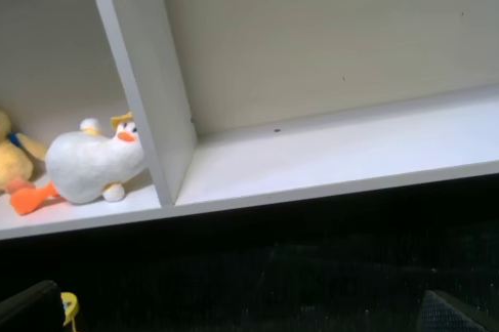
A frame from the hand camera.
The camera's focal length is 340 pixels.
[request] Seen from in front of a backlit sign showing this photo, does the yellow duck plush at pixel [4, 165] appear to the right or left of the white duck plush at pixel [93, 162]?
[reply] Left
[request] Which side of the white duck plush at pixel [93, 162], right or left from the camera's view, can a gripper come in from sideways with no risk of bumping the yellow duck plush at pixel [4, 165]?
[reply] Right
